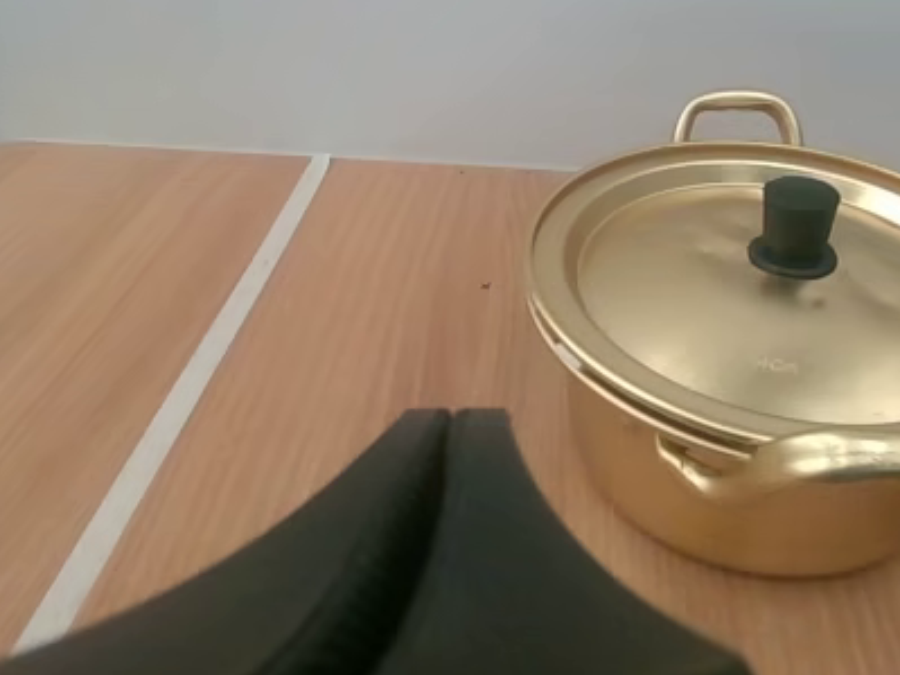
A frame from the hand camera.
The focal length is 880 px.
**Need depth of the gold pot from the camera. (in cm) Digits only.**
21.0

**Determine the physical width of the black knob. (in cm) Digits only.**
2.1

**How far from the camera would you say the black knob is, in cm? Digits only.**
26.8

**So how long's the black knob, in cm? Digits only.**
3.3

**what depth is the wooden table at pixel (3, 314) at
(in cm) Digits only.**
36.8

